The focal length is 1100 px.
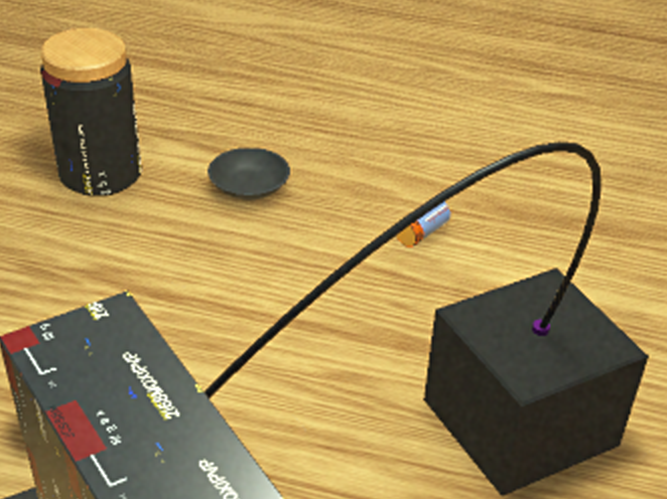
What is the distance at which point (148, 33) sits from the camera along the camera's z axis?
129.1 centimetres

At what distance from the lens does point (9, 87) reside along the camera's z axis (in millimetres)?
1189

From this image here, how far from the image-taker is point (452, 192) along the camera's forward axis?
1.769 ft

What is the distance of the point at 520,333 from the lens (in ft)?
2.514

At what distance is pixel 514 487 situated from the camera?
77.3 centimetres

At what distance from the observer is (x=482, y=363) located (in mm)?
744

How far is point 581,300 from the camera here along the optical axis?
2.609ft

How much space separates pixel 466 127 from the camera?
1.157m
